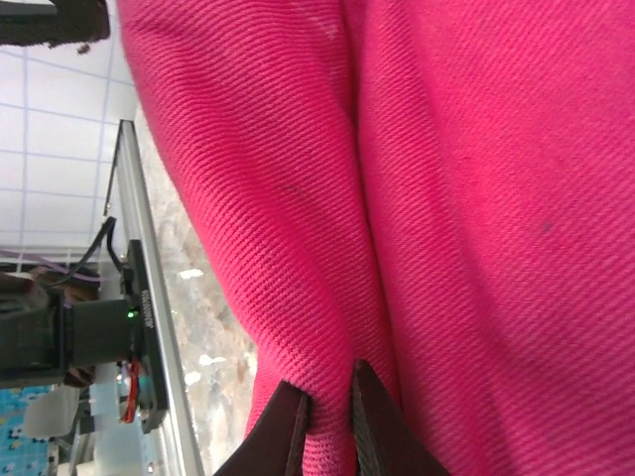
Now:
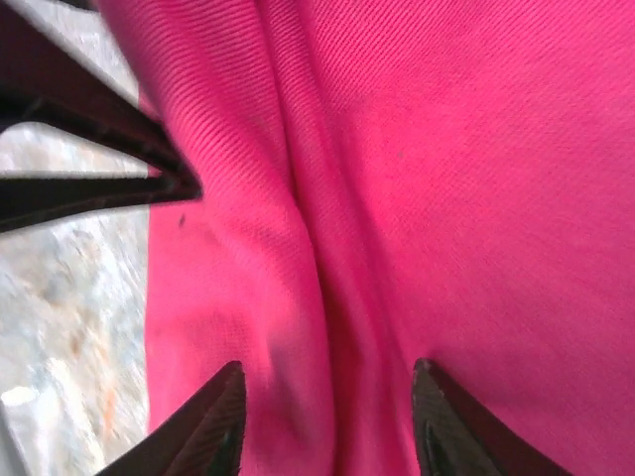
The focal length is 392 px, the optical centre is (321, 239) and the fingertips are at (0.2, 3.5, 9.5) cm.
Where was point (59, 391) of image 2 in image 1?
[227, 410]
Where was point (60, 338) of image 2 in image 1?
[230, 363]
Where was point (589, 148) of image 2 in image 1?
out of view
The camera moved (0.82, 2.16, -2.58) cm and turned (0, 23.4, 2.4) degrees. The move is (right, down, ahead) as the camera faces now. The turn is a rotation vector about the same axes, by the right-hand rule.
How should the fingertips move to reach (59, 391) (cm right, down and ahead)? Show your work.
In image 1: (227, 410)
Lens distortion: small
Corrected for the turn = (227, 410) rotated by (0, -23.4, -2.4) degrees = (37, 454)
Parallax in y = 454 - 391 = 63 px
Pixels from centre = 454 - 239 = 215 px
Depth = (focal length * move down - pixels from centre * move ahead) / parallax = (392 * 2.16 - 215 * (-2.58)) / 63 = (846.72 - (-554.7)) / 63 = 1401.42 / 63 = 22.2 cm
Right of the camera ≈ -15.1 cm
Down from the camera ≈ 8.8 cm
From the fingertips = (right, down, depth) - fingertips = (-15.1, 8.8, 22.2) - (0.2, 3.5, 9.5) = (-15.3, 5.3, 12.7) cm
Is that point where the fingertips would close? no
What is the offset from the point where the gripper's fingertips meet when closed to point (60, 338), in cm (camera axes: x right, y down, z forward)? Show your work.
In image 1: (230, 363)
Lens distortion: small
Corrected for the turn = (230, 363) rotated by (0, -23.4, -2.4) degrees = (38, 397)
Parallax in y = 397 - 338 = 59 px
Pixels from centre = 397 - 239 = 158 px
Depth = (focal length * move down - pixels from centre * move ahead) / parallax = (392 * 2.16 - 158 * (-2.58)) / 59 = (846.72 - (-407.64)) / 59 = 1254.36 / 59 = 21.3 cm
Right of the camera ≈ -14.4 cm
Down from the camera ≈ 5.5 cm
From the fingertips = (right, down, depth) - fingertips = (-14.4, 5.5, 21.3) - (0.2, 3.5, 9.5) = (-14.6, 2.0, 11.8) cm
Is that point where the fingertips would close? no
